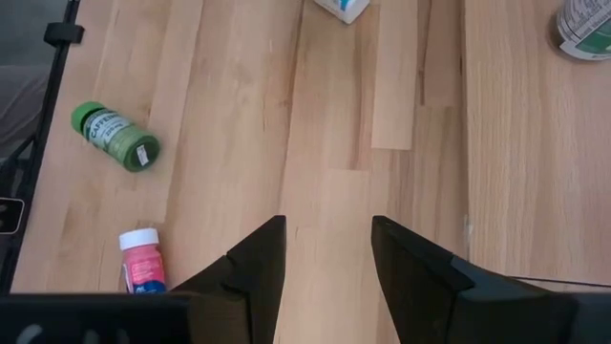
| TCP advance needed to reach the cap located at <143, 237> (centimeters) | 18.9 |
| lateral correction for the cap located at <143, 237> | left |
